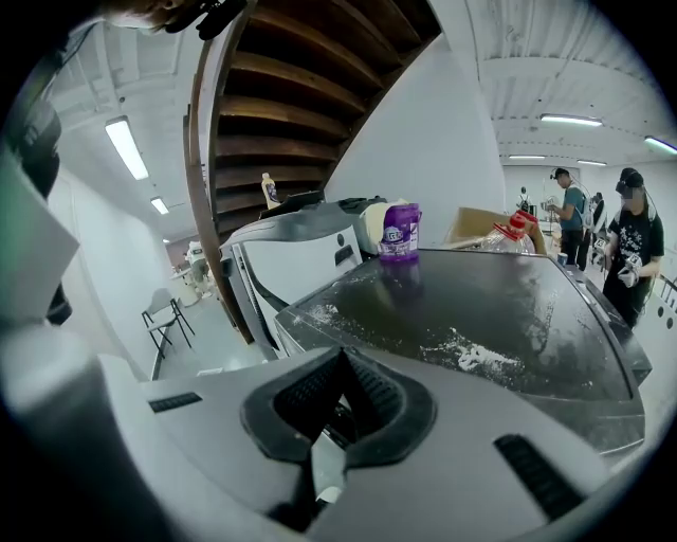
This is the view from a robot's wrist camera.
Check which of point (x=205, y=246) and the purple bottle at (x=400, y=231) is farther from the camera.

The farther one is point (x=205, y=246).

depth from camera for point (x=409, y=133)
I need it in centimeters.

Somewhere near 104.0 cm.

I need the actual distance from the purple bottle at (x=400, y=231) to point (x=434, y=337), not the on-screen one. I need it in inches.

Roughly 12.9 in in a straight line.

